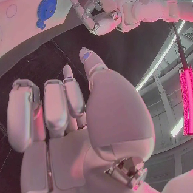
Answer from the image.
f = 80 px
Input: how far away is the gear at column 47, row 6 from the camera in this shot
In meters, please. Answer in a sentence.
Output: The camera sees the gear at column 47, row 6 at a depth of 0.124 meters.
Input: Is the distance from the camera to the point at column 149, row 36 smaller than the distance from the camera to the point at column 32, row 30? Reply YES or NO.
Output: NO
Input: I need to know which of the point at column 65, row 1 and the point at column 153, row 77 is farther from the camera. Answer in a sentence.
Output: When the point at column 65, row 1 and the point at column 153, row 77 are compared by camera distance, the farther is the point at column 153, row 77.
